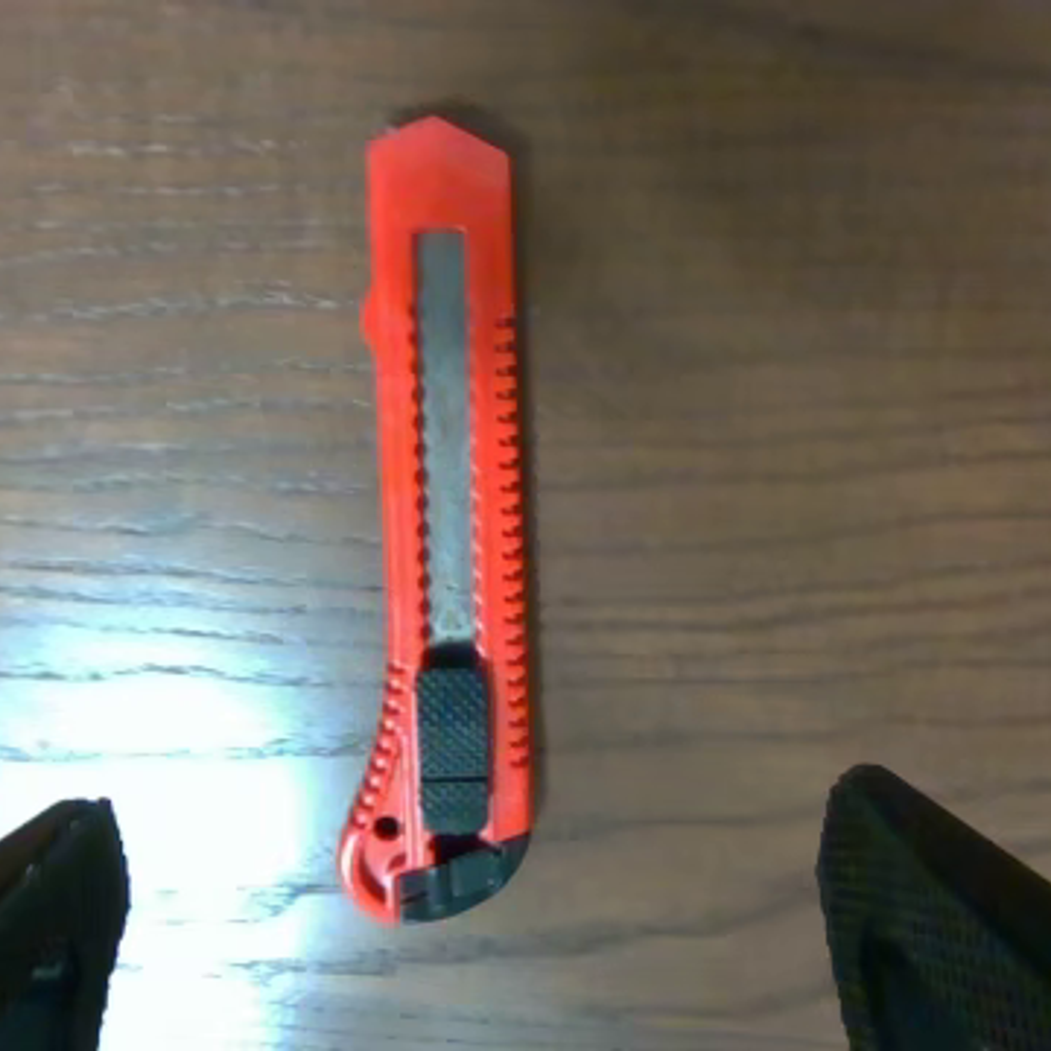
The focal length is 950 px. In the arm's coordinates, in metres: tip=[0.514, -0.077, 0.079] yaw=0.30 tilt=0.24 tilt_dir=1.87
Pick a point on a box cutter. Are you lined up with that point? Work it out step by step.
Box cutter: at (436, 833)
Where the gripper would land: (440, 626)
Error right in the picture ≈ 0.000 m
Error up in the picture ≈ -0.042 m
Picture right, in the arm's axes = (cos(yaw), sin(yaw)) = (cos(0.30), sin(0.30)) = (0.955, 0.296)
Picture up, in the arm's axes = (-sin(yaw), cos(yaw)) = (-0.296, 0.955)
Move = error right × picture right + error up × picture up = 0.000 × (0.955, 0.296) + (-0.042) × (-0.296, 0.955) = (0.012, -0.040) m
Goal = tip + move = (0.514, -0.077) + (0.012, -0.040) = (0.526, -0.117) m
Distance to move = √(0.012² + (-0.040)²) = 0.042 m
Lined up (within 0.02 m)? 0.042 ≥ 0.02, so no
